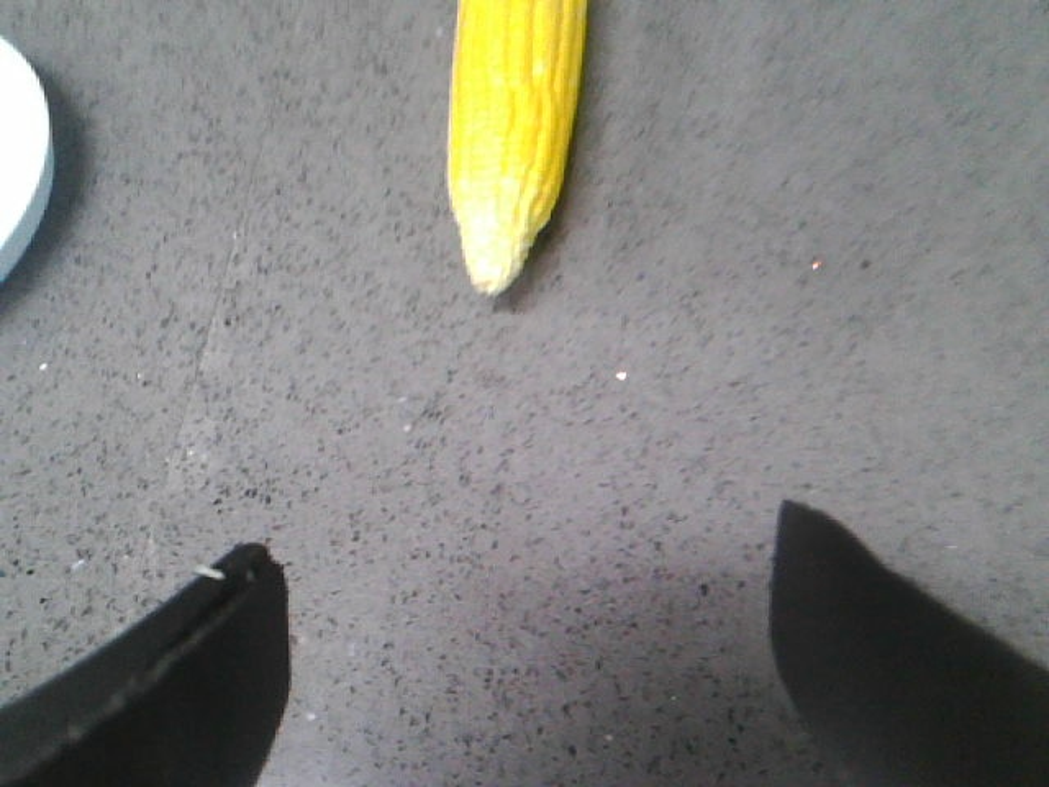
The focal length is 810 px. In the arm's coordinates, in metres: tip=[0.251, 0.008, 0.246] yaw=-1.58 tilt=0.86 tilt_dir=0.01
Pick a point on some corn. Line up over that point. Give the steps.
Corn: pixel (518, 48)
Spot straight below the gripper: (551, 710)
Offset right in the picture ≈ -0.004 m
Offset up in the picture ≈ 0.216 m
Picture right, in the arm's axes = (cos(yaw), sin(yaw)) = (cos(-1.58), sin(-1.58)) = (-0.009, -1.000)
Picture up, in the arm's axes = (-sin(yaw), cos(yaw)) = (1.000, -0.009)
Move = offset right · picture right + offset up · picture up = -0.004 · (-0.009, -1.000) + 0.216 · (1.000, -0.009) = (0.216, 0.002) m
New position = tip + move = (0.251, 0.008) + (0.216, 0.002) = (0.467, 0.010) m
Length of the move = √(0.216² + 0.002²) = 0.216 m
Lined up before moving (within 0.02 m)? 0.216 ≥ 0.02, so no
